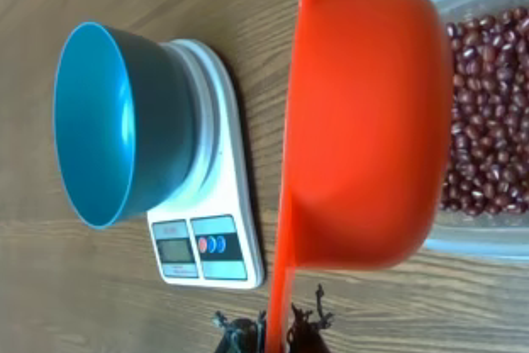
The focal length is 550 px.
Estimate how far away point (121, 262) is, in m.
0.650
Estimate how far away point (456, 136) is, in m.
0.262
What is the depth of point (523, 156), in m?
0.245
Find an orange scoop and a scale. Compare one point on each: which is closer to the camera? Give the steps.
Orange scoop: at (372, 63), depth ≈ 8.8 cm
Scale: at (202, 233), depth ≈ 47.7 cm
Depths: 8.8 < 47.7
Closer to the camera: orange scoop
